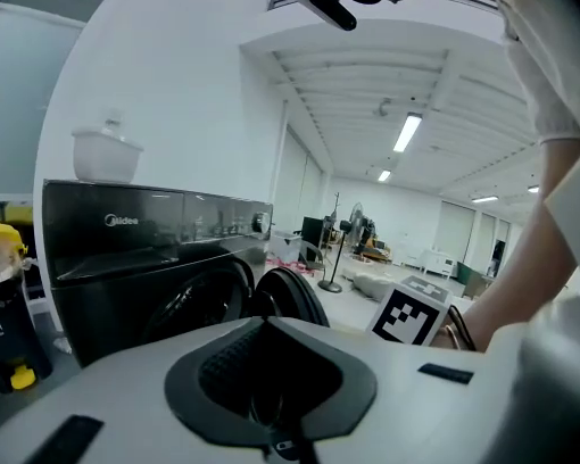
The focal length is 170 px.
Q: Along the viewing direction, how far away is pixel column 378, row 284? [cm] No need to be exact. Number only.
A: 251
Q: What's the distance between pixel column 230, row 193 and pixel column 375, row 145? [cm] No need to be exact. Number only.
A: 328
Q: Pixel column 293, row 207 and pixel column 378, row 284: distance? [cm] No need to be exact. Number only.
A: 217
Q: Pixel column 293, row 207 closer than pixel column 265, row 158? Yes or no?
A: no
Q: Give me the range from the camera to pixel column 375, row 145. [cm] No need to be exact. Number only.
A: 328
